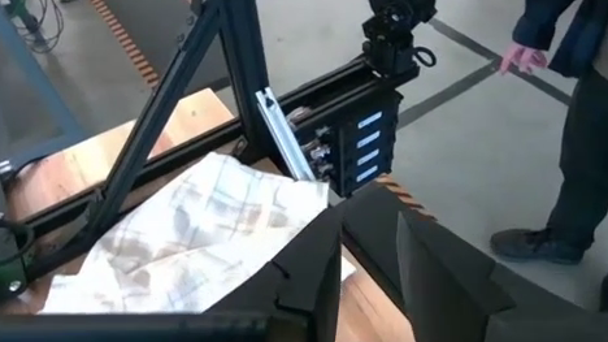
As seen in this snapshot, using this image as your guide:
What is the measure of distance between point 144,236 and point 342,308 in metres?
0.22

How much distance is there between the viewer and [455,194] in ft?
4.60

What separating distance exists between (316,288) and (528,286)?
0.03m

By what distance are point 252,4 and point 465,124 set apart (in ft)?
4.53

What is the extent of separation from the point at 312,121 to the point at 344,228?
0.17 m

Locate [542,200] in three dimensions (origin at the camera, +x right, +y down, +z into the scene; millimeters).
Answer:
(805, 102, 1358)

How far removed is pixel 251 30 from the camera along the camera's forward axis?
1.403ft

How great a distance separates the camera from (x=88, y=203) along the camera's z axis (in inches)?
19.05

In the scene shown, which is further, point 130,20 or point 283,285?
point 130,20

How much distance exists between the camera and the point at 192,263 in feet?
1.45

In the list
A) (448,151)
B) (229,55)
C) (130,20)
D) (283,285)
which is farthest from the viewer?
(130,20)

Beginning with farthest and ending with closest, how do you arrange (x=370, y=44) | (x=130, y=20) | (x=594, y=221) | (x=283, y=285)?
(x=130, y=20), (x=594, y=221), (x=370, y=44), (x=283, y=285)

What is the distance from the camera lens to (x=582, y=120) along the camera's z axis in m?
0.82

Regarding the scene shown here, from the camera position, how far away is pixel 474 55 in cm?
188.4

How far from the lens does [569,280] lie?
1143mm

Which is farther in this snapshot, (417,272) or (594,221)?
(594,221)

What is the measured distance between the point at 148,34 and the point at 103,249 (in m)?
1.95

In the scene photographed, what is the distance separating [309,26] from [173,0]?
0.82 m

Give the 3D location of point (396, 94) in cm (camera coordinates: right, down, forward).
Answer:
(14.7, -12.1, 65.1)

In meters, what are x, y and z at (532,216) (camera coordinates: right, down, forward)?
(0.749, 0.150, 1.325)

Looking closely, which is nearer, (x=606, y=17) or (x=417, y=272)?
(x=417, y=272)

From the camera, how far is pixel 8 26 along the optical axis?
1211 mm

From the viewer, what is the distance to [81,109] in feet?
6.10
